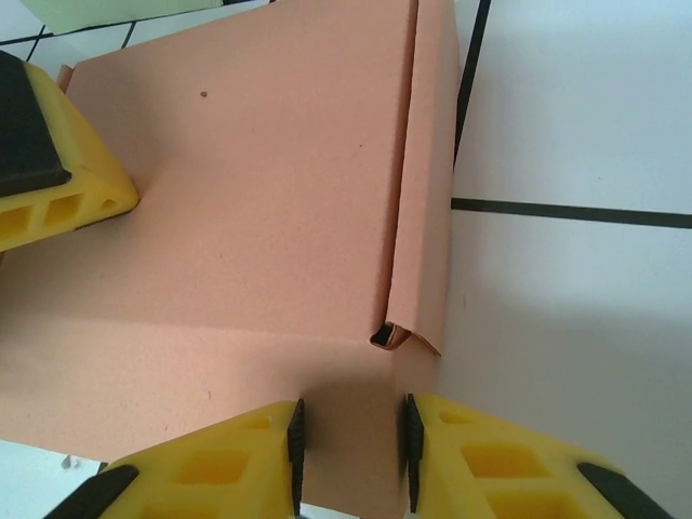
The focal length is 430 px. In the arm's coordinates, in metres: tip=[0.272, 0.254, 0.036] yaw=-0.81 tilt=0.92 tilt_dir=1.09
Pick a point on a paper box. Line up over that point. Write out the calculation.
Paper box: pixel (282, 132)
Spot straight below the gripper: (355, 421)
Error right in the image ≈ -0.012 m
Error up in the image ≈ 0.071 m
Image right, in the arm's axes = (cos(yaw), sin(yaw)) = (cos(-0.81), sin(-0.81)) = (0.689, -0.724)
Image up, in the arm's axes = (-sin(yaw), cos(yaw)) = (0.724, 0.689)
Move = error right * image right + error up * image up = -0.012 * (0.689, -0.724) + 0.071 * (0.724, 0.689) = (0.043, 0.058) m
Target = tip + move = (0.272, 0.254) + (0.043, 0.058) = (0.315, 0.312) m
Distance to move = sqrt(0.043^2 + 0.058^2) = 0.072 m
Lined up before the move (within 0.02 m)? 0.072 >= 0.02, so no
